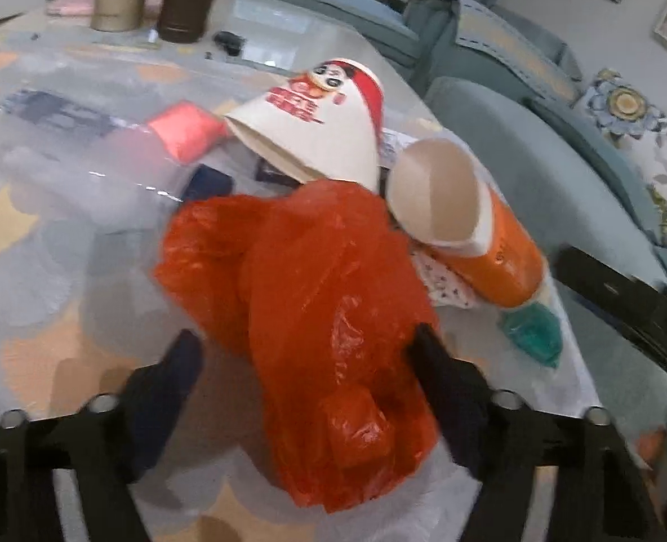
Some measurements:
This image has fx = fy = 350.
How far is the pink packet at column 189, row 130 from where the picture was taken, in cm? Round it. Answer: Around 18 centimetres.
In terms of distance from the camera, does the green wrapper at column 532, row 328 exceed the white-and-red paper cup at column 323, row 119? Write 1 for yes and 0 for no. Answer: 1
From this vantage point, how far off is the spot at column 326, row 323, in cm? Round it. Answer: It's 9 centimetres away.
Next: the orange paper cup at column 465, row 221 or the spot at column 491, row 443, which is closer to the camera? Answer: The spot at column 491, row 443 is nearer the lens.
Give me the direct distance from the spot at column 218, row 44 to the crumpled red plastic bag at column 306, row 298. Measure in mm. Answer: It's about 398 millimetres.
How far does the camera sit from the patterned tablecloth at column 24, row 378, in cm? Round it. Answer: It's 9 centimetres away.
